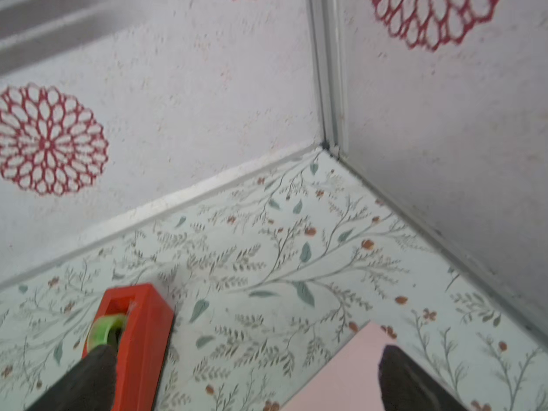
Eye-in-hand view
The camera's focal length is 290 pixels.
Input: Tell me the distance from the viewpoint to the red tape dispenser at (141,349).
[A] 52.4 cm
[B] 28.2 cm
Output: B
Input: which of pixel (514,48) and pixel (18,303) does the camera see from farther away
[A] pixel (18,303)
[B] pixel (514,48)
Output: A
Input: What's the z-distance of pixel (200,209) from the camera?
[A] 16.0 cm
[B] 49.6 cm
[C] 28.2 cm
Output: B
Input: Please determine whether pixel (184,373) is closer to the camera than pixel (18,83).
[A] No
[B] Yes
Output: B
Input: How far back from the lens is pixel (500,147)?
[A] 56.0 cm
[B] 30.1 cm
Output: B
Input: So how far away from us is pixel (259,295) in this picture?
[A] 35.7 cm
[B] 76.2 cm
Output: A
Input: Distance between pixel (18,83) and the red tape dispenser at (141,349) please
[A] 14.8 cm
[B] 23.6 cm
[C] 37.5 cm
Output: C
